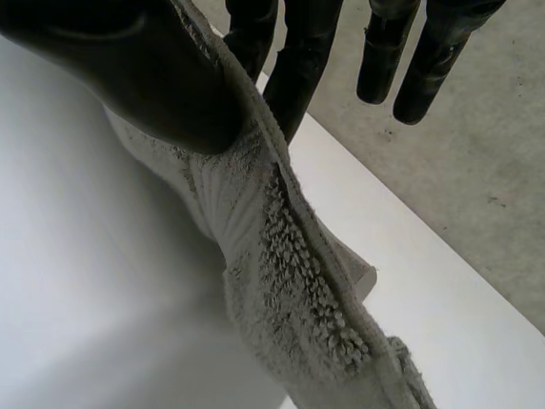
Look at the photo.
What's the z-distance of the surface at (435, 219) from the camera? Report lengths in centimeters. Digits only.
67.6
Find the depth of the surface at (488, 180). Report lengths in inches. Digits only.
24.4
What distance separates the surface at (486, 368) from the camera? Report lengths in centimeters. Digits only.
45.4
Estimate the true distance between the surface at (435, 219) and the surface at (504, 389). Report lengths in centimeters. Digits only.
30.1
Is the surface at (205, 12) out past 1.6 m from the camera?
No
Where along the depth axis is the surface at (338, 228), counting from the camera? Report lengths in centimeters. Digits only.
51.2
